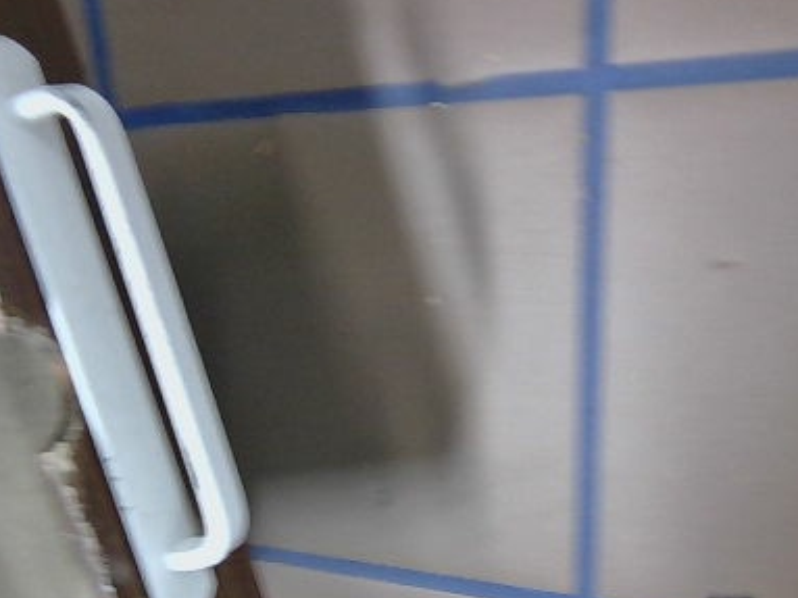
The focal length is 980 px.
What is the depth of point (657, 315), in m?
0.391
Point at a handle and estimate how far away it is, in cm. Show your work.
Pixel: (21, 113)
Edge pixels: (28, 52), (213, 594)
Size in pixels = sqrt((213 - 28)**2 + (594 - 52)**2) = 573 px
Actual size ~ 19.3 cm
Depth = focal length * actual size / size in pixels = 980 * 19.3 / 573 = 33.0 cm
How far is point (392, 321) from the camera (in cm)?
44.6
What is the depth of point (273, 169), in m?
0.447
